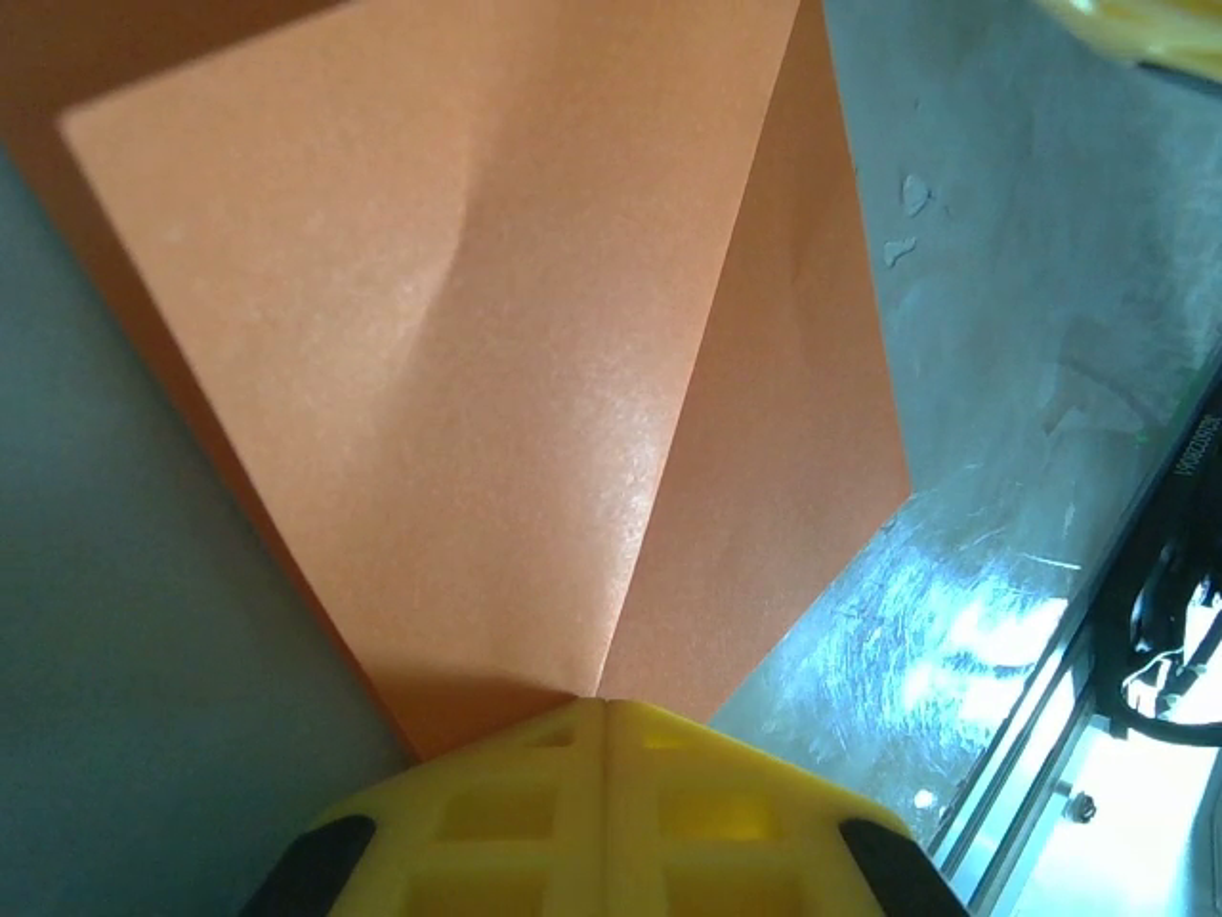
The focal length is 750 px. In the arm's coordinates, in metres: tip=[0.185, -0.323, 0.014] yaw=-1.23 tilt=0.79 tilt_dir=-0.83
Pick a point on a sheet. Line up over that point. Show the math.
Sheet: at (476, 381)
Where the gripper would land: (598, 735)
Gap right in the image ~ -0.017 m
Gap up in the image ~ 0.045 m
Image right, in the arm's axes = (cos(yaw), sin(yaw)) = (cos(-1.23), sin(-1.23)) = (0.334, -0.942)
Image up, in the arm's axes = (-sin(yaw), cos(yaw)) = (0.942, 0.334)
Move = gap right * image right + gap up * image up = -0.017 * (0.334, -0.942) + 0.045 * (0.942, 0.334) = (0.037, 0.031) m
Target = tip + move = (0.185, -0.323) + (0.037, 0.031) = (0.222, -0.292) m
Distance to move = sqrt(0.037**2 + 0.031**2) = 0.048 m
Lined up before moving (within 0.02 m)? 0.048 >= 0.02, so no
